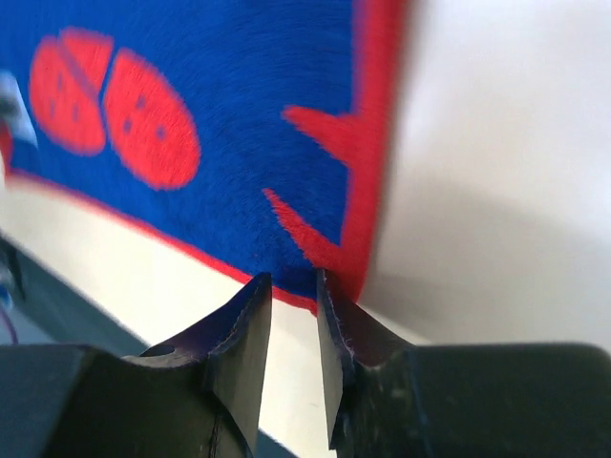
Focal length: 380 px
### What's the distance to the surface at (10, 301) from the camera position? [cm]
From the viewpoint of this photo, the surface at (10, 301) is 36.0 cm away.

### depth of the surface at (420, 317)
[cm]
The z-distance from the camera to the surface at (420, 317) is 13.1 cm.

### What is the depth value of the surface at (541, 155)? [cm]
As far as I can tell, the surface at (541, 155) is 9.7 cm from the camera.

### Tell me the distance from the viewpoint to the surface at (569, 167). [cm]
From where the picture was taken, the surface at (569, 167) is about 9.5 cm away.

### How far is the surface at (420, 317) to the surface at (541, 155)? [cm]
The estimated distance from the surface at (541, 155) to the surface at (420, 317) is 6.4 cm.

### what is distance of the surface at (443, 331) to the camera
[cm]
The camera sees the surface at (443, 331) at a depth of 12.9 cm.

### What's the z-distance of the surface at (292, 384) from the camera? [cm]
The camera is separated from the surface at (292, 384) by 19.5 cm.

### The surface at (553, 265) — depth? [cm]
The distance from the camera to the surface at (553, 265) is 10.4 cm.

